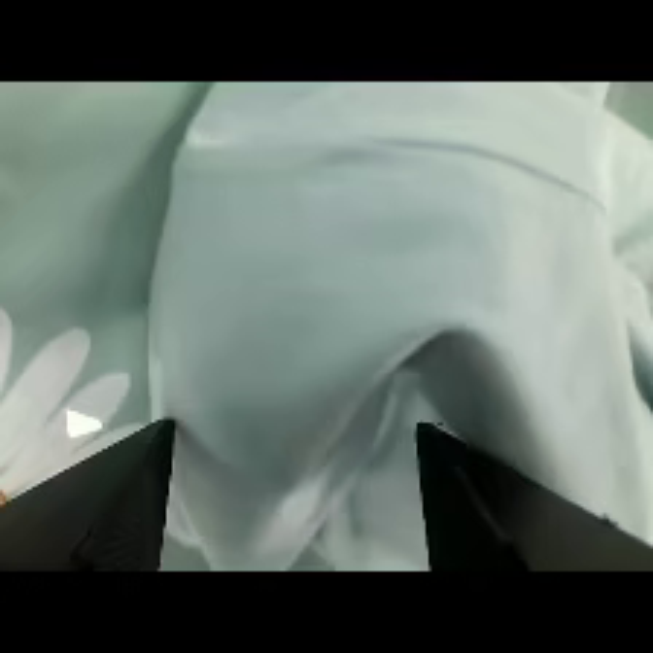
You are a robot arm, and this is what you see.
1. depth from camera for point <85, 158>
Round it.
16 centimeters
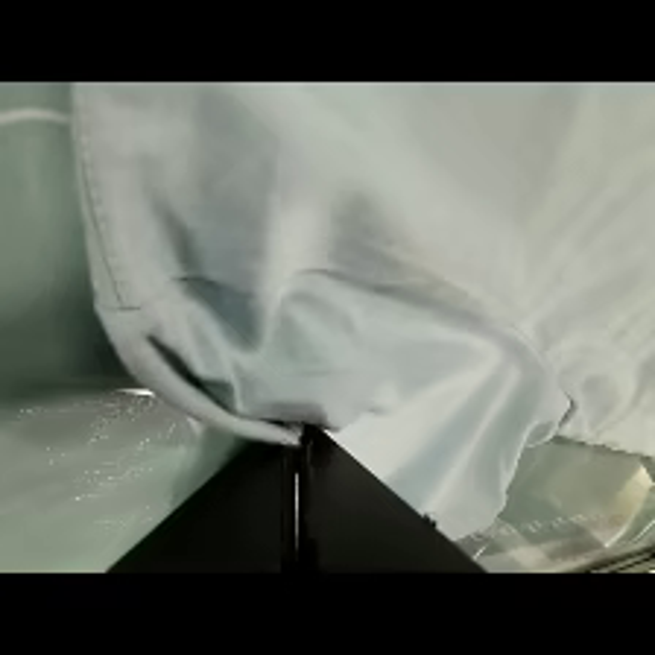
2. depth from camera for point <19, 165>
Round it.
11 centimeters
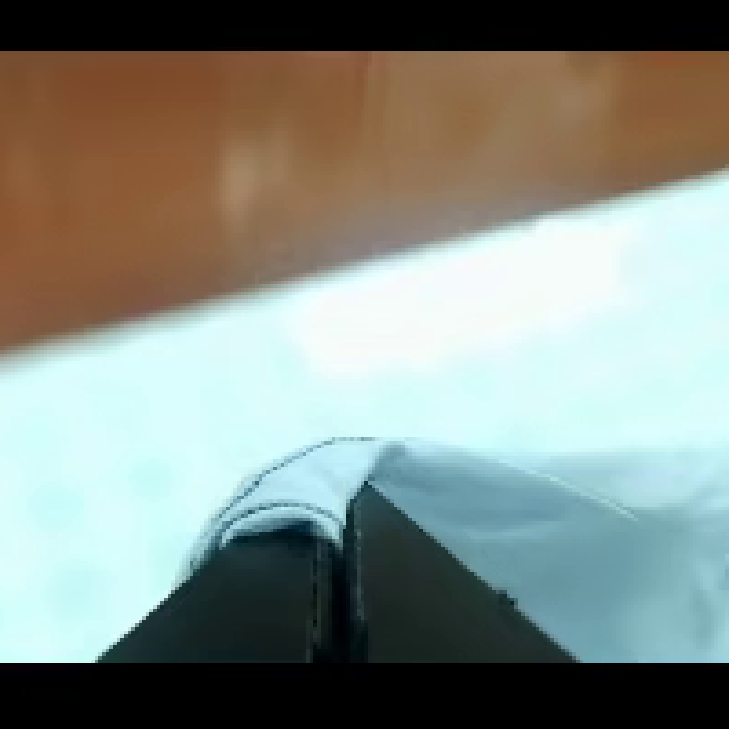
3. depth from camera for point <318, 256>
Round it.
87 centimeters
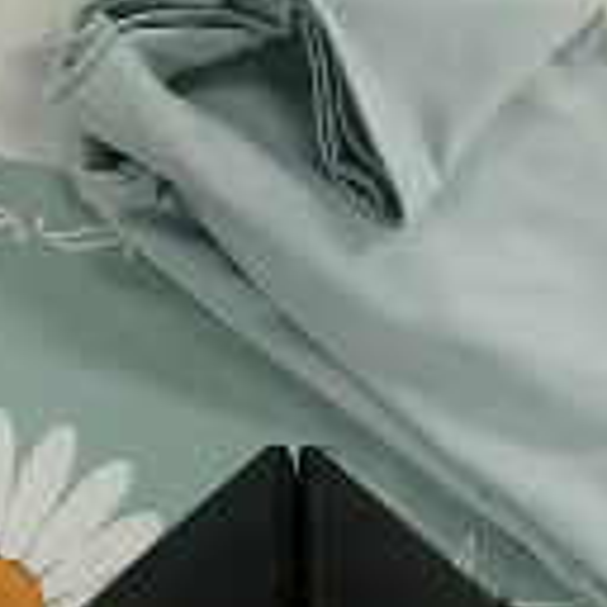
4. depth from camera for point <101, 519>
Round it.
34 centimeters
